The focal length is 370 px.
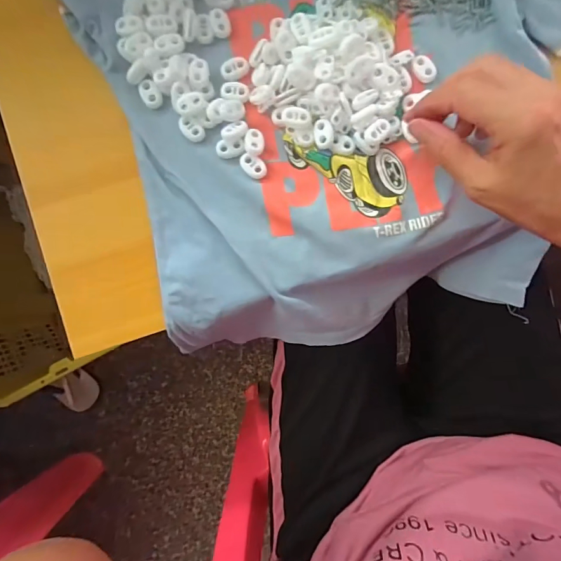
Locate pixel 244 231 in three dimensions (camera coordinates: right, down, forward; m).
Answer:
(-0.027, -0.038, 0.284)

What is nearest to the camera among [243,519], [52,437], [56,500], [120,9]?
[120,9]

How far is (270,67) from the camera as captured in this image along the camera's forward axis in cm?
27.8

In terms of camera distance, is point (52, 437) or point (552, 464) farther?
point (52, 437)

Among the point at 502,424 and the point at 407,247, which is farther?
the point at 502,424

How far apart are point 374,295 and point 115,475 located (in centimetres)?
77.6

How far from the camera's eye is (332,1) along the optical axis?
284 mm

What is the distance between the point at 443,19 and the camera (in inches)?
11.20

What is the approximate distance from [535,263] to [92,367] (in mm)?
815

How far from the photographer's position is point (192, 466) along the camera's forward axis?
822 millimetres

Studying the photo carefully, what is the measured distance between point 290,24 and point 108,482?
2.991ft

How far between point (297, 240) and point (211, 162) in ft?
0.302

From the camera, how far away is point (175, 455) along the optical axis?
2.701 feet

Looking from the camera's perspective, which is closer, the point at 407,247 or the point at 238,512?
the point at 407,247

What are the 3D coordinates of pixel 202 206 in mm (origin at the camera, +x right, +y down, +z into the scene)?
(-59, -57, 285)

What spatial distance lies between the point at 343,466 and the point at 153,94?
36.5cm

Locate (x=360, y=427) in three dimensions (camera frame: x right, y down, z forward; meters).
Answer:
(0.076, 0.139, 0.356)

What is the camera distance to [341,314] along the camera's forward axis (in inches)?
12.62

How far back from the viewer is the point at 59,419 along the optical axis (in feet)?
2.605

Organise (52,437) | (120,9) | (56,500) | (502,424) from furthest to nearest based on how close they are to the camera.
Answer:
(52,437)
(56,500)
(502,424)
(120,9)

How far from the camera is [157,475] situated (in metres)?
0.822

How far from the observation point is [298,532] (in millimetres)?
367

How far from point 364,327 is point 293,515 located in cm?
19.9
